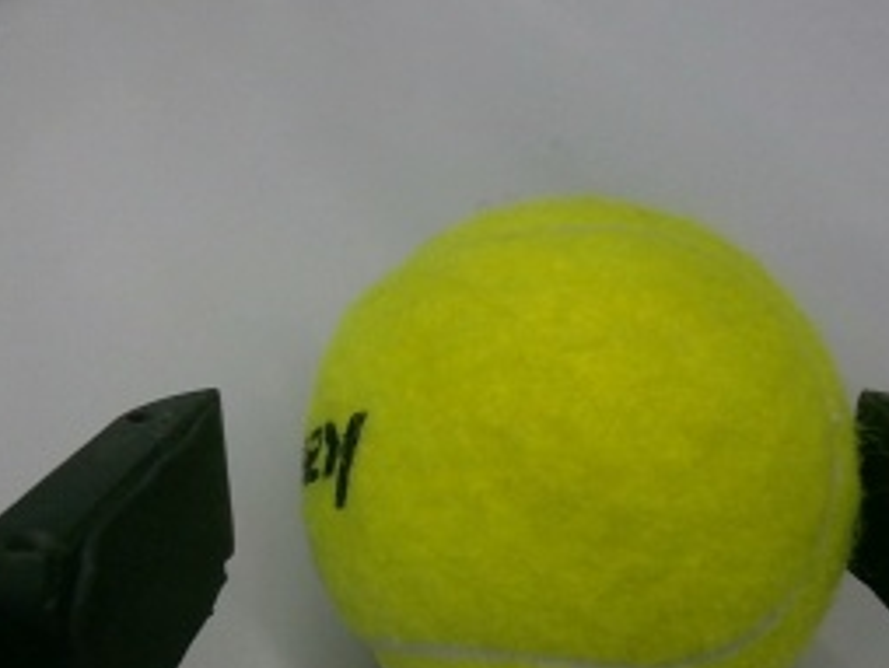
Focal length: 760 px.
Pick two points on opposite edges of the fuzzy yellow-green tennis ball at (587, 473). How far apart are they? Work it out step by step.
Real size ≈ 5.2 cm
Edges: (373, 645), (794, 309)
Size in the image = sqrt((794 - 373)^2 + (645 - 309)^2) = 539 px
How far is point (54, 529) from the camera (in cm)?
6.2
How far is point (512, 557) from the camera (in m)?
0.07
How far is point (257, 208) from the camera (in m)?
0.15
